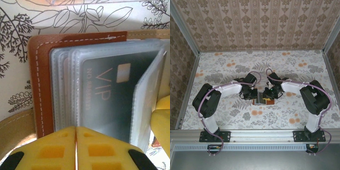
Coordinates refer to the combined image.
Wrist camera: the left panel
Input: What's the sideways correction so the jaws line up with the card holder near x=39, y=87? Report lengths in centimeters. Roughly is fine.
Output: Left: 2 cm
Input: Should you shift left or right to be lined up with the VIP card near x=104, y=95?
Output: Right
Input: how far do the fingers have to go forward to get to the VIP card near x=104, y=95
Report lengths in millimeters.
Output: 6 mm
